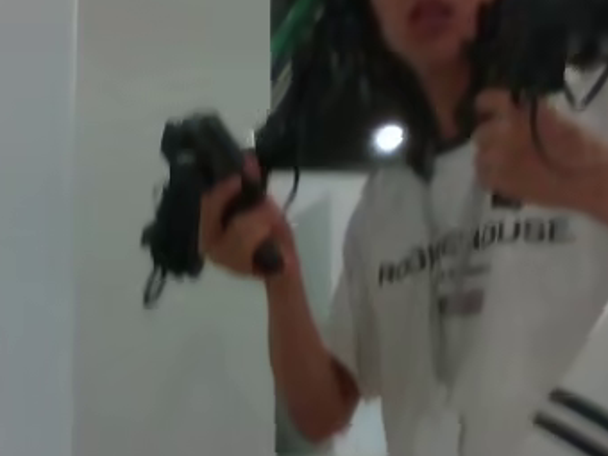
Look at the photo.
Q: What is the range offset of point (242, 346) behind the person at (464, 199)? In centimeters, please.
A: 84.5 cm
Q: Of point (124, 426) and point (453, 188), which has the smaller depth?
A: point (453, 188)
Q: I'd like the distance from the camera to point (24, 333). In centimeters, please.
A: 78.3 cm
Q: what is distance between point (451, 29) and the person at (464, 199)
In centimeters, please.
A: 17.3 cm
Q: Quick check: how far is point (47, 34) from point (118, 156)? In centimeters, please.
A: 114.1 cm
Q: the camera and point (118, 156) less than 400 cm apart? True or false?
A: true
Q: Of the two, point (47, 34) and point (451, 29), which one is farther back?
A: point (451, 29)
